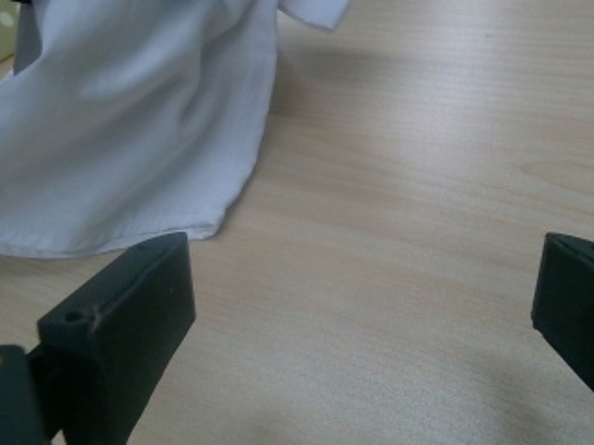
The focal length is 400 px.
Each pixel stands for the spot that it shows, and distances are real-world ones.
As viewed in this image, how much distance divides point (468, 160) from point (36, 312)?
0.585 feet

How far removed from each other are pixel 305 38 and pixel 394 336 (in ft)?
0.713

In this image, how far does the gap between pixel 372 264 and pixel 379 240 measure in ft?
0.036

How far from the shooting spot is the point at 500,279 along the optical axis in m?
0.128

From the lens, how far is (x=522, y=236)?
13.7 cm

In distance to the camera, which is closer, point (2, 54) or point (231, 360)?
point (231, 360)

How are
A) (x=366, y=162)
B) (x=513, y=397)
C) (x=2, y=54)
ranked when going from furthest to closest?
(x=2, y=54) > (x=366, y=162) > (x=513, y=397)

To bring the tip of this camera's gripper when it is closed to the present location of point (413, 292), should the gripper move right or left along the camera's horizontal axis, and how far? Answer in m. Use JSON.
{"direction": "right", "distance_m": 0.021}

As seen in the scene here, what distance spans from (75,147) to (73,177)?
0.012m

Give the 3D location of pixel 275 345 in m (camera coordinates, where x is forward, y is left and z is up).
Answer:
(0.127, 0.006, -0.039)

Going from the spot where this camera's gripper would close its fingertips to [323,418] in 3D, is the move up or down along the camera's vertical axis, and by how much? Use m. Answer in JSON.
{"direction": "down", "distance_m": 0.047}

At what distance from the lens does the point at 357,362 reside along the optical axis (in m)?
0.119

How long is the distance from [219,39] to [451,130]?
11.2 cm

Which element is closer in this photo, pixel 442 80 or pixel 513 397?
pixel 513 397

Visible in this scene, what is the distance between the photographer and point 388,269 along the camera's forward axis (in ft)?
0.453

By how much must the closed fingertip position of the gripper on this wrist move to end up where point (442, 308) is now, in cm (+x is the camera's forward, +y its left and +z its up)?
(1.3, -2.9, -2.1)

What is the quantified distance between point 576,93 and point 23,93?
232 mm

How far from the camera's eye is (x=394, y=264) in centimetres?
13.9

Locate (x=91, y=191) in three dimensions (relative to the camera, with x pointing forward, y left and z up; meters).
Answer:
(0.170, 0.083, 0.012)

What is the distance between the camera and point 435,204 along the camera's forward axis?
15.3cm

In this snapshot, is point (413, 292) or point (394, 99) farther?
point (394, 99)

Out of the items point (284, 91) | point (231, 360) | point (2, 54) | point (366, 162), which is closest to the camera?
point (231, 360)

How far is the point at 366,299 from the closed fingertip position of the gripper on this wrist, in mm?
29

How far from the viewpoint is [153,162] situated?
0.176 metres

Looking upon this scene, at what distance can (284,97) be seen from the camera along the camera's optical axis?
0.223 meters

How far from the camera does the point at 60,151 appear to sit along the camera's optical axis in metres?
0.161

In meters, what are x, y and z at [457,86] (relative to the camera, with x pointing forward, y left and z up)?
(0.204, -0.084, 0.071)
